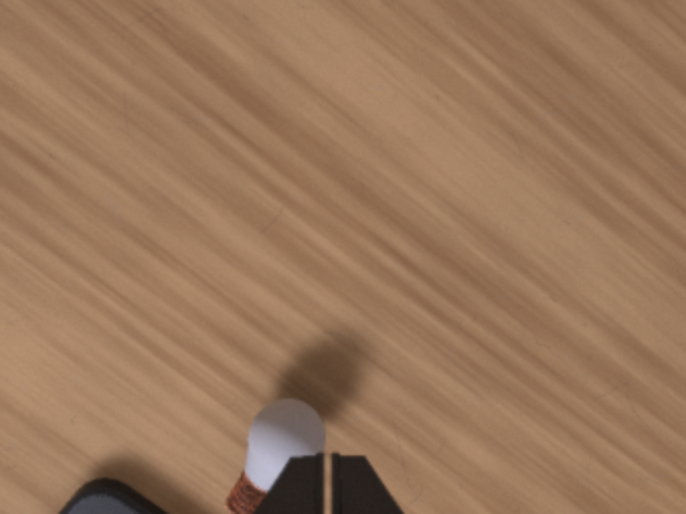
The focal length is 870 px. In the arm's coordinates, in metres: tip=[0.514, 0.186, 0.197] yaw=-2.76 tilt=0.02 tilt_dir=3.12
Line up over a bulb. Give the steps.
Bulb: at (272, 450)
Spot straight below the gripper: (321, 306)
Error right in the picture ≈ -0.014 m
Error up in the picture ≈ -0.033 m
Picture right, in the arm's axes = (cos(yaw), sin(yaw)) = (cos(-2.76), sin(-2.76)) = (-0.928, -0.372)
Picture up, in the arm's axes = (-sin(yaw), cos(yaw)) = (0.372, -0.928)
Move = error right × picture right + error up × picture up = -0.014 × (-0.928, -0.372) + (-0.033) × (0.372, -0.928) = (0.001, 0.036) m
New position = tip + move = (0.514, 0.186) + (0.001, 0.036) = (0.515, 0.222) m
Length of the move = √(0.001² + 0.036²) = 0.036 m
Lined up to begin with (within 0.02 m)? 0.036 ≥ 0.02, so no
